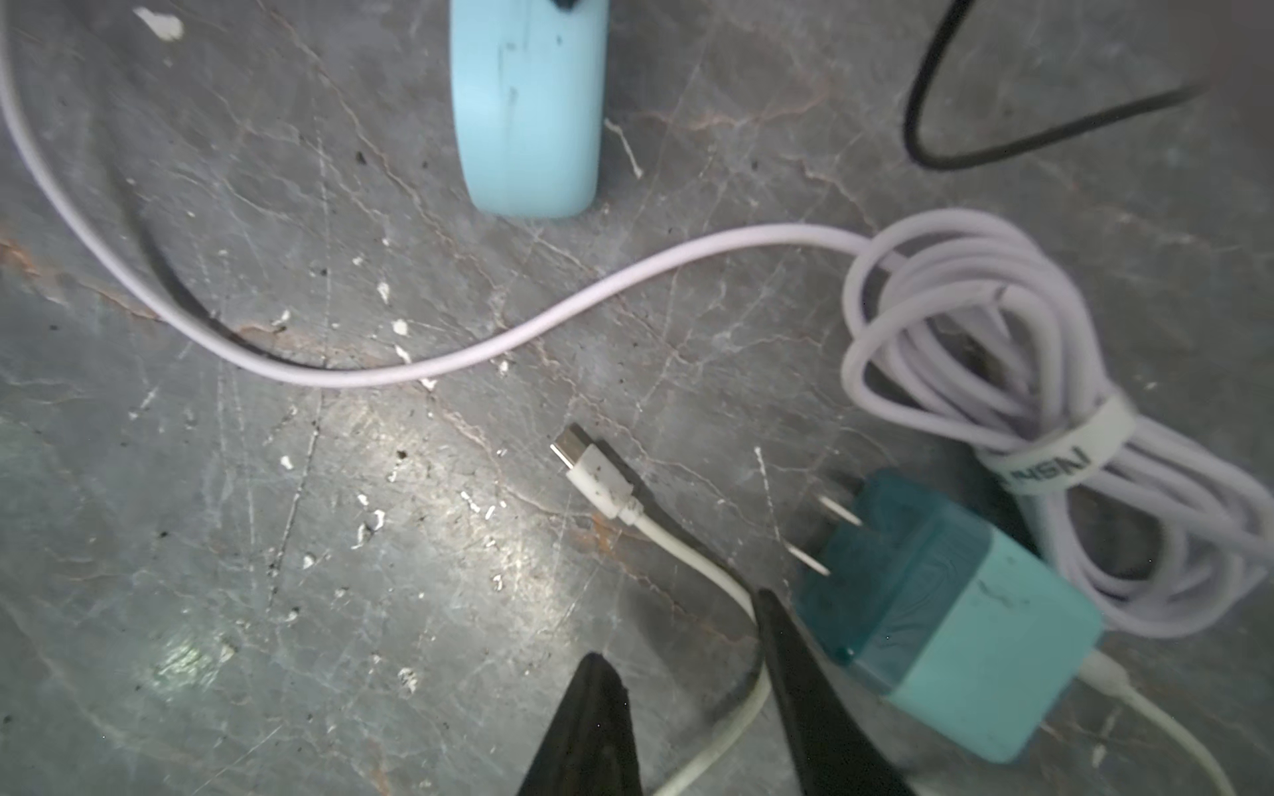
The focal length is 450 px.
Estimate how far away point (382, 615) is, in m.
0.110
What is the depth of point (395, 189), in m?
0.104
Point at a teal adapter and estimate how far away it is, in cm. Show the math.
Pixel: (939, 611)
Edge pixels: (889, 701), (1002, 532)
Apparent size = sqrt((1002 - 889)^2 + (701 - 532)^2) = 203 px
Physical size: about 4.2 cm
Distance = focal length * physical size / apparent size = 450 * 4.2 / 203 = 9.3 cm
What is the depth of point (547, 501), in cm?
11.4
